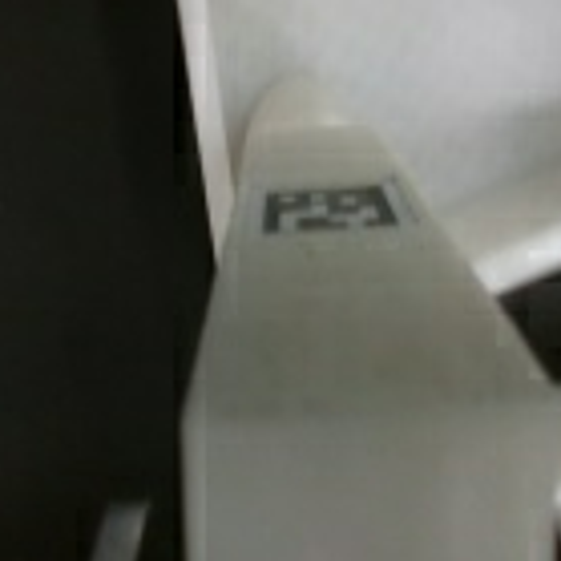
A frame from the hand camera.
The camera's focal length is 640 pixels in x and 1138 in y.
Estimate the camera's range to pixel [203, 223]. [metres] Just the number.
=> 0.194
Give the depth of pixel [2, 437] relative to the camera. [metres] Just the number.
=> 0.201
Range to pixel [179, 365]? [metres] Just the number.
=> 0.203
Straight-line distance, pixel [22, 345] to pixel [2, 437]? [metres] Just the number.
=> 0.019
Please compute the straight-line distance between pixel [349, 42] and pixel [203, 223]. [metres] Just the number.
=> 0.053
